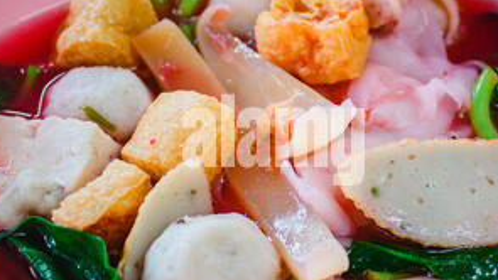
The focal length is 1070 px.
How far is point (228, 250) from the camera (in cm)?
24.7
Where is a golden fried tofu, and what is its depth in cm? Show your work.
Position in the image: (183, 134)
Edges: (124, 147), (233, 122)
Span in pixels = √((233 − 124)² + (147 − 122)²) = 112 px
Physical span ≈ 2.9 cm
Depth = focal length × physical span / span in pixels = 1070 × 2.9 / 112 = 27.7 cm
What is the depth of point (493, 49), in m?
0.33
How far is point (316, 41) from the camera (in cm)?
30.2
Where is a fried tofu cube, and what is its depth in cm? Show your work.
Position in the image: (314, 34)
Edges: (259, 19), (367, 48)
Span in pixels = √((367 − 259)² + (48 − 19)²) = 112 px
Physical span ≈ 3.2 cm
Depth = focal length × physical span / span in pixels = 1070 × 3.2 / 112 = 30.6 cm
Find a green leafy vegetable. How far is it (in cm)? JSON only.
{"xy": [481, 260], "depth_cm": 26.4}
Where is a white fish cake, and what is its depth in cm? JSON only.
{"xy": [454, 189], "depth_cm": 27.2}
